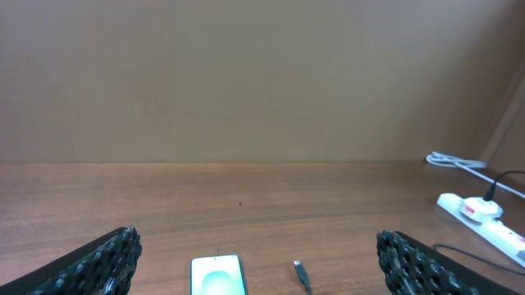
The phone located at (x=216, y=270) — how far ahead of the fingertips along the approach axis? 18.0cm
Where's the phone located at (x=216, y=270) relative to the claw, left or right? left
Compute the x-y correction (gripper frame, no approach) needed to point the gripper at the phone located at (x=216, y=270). 6.4cm to the left, 23.7cm down
